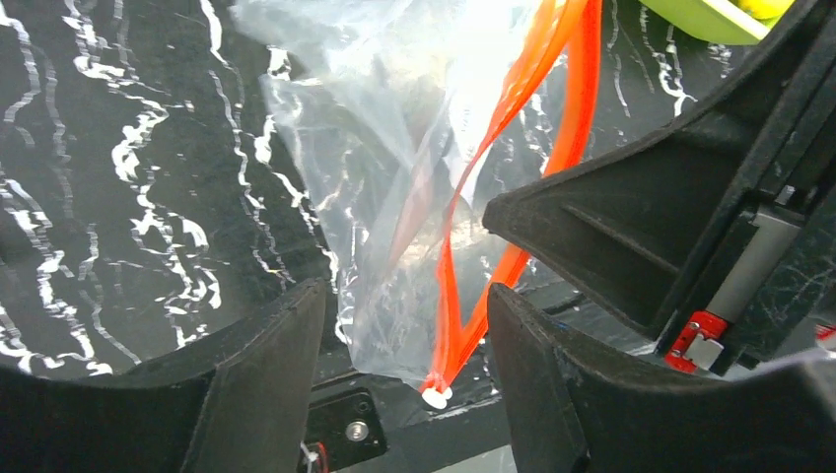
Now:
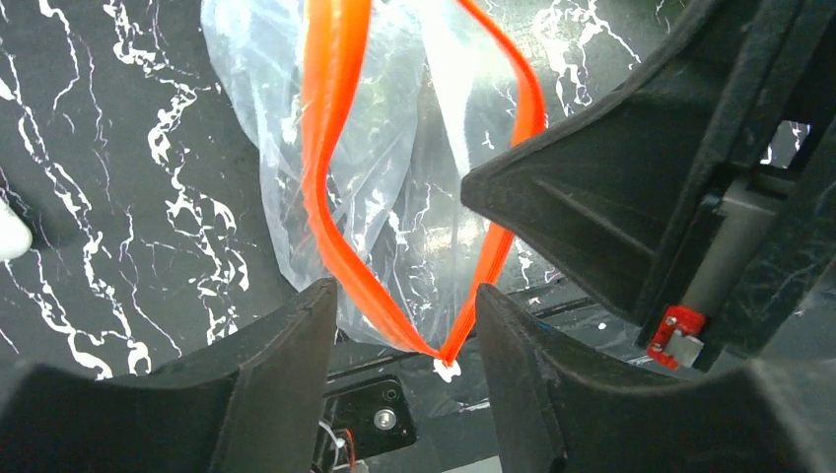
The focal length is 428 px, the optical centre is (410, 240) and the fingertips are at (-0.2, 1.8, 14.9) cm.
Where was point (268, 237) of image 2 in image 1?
[240, 256]
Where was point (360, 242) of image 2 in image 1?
[333, 258]
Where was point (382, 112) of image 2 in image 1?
[355, 134]
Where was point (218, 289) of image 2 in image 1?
[187, 307]
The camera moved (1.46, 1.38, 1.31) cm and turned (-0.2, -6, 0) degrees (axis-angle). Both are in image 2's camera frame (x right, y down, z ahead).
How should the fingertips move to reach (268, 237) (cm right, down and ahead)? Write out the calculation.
Same point in image 1: (240, 256)
Lens distortion: small
With the camera's turn undone = (240, 256) rotated by (0.2, 6, 0) degrees = (290, 254)
Parallax in x = 290 − 268 = 22 px
Pixels from centre = 290 − 410 = -120 px
Depth = (focal length × move right − pixels from centre × move ahead) ÷ parallax = (428 × 1.46 − (-120) × 1.31) ÷ 22 = (624.88 − (-157.2)) ÷ 22 = 782.08 ÷ 22 = 35.5 cm
Right of the camera = (x − centre x) × depth ÷ focal length = (268 − 410) × 35.5 ÷ 428 = -11.8 cm
Down from the camera = (y − centre y) × depth ÷ focal length = (237 − 240) × 35.5 ÷ 428 = -0.2 cm
Offset = (right, down, depth) − fingertips = (-11.8, -0.2, 35.5) − (-0.2, 1.8, 14.9) = (-11.6, -2.0, 20.6) cm
Between the fingers? no
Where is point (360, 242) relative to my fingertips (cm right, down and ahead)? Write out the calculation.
Same point in image 1: (333, 258)
Lens distortion: small
With the camera's turn undone = (333, 258) rotated by (0.2, 6, 0) degrees = (379, 256)
Parallax in x = 379 − 360 = 19 px
Pixels from centre = 379 − 410 = -31 px
Depth = (focal length × move right − pixels from centre × move ahead) ÷ parallax = (428 × 1.46 − (-31) × 1.31) ÷ 19 = (624.88 − (-40.61)) ÷ 19 = 665.49 ÷ 19 = 35.0 cm
Right of the camera = (x − centre x) × depth ÷ focal length = (360 − 410) × 35.0 ÷ 428 = -4.1 cm
Down from the camera = (y − centre y) × depth ÷ focal length = (242 − 240) × 35.0 ÷ 428 = 0.2 cm
Offset = (right, down, depth) − fingertips = (-4.1, 0.2, 35.0) − (-0.2, 1.8, 14.9) = (-3.9, -1.6, 20.1) cm
Between the fingers? no
